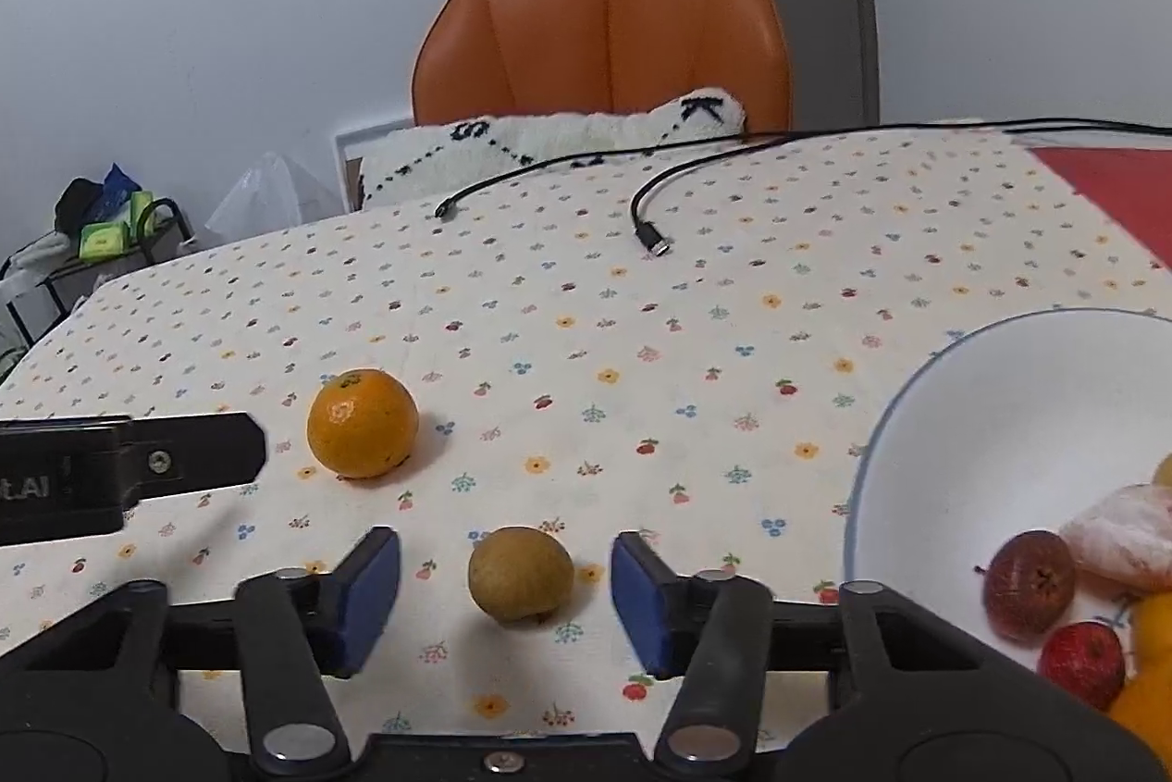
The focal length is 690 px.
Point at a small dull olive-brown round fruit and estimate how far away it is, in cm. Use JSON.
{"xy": [522, 575], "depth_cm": 17.4}
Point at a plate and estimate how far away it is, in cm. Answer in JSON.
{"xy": [1041, 412], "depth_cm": 16.3}
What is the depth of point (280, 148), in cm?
167.4
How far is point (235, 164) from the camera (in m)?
1.702
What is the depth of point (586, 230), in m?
0.375
